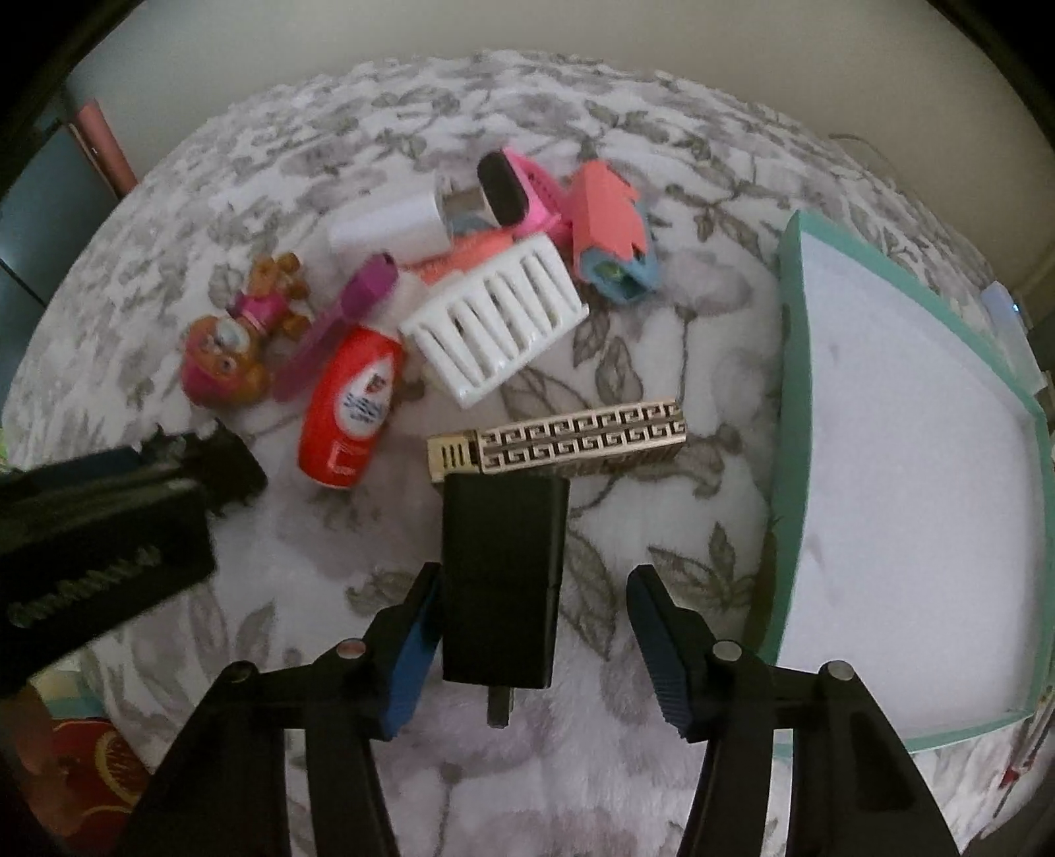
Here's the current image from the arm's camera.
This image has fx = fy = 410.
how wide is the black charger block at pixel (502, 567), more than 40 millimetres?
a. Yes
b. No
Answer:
b
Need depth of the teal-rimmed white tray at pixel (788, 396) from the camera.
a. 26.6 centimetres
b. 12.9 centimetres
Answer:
b
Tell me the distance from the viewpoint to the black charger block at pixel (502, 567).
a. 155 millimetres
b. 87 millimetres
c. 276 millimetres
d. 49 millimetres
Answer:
b
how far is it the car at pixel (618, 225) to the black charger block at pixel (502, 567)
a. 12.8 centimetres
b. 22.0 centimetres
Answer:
a
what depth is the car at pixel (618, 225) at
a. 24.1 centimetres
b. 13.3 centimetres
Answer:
b
